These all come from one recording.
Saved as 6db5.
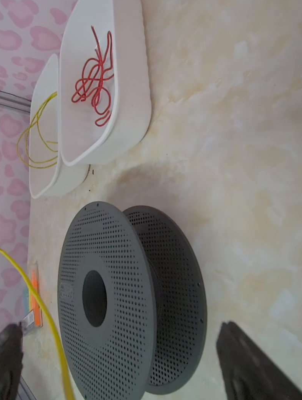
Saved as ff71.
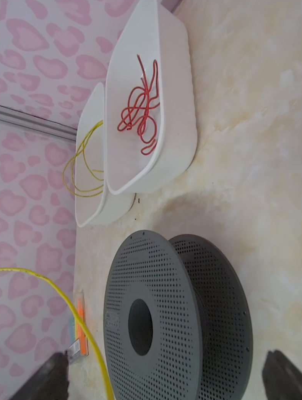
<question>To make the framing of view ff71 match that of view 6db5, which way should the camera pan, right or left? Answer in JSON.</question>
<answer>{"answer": "right"}</answer>
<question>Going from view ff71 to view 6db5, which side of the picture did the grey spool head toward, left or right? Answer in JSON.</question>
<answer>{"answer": "left"}</answer>
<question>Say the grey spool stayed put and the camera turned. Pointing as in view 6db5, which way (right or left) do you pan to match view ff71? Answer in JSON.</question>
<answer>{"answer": "left"}</answer>
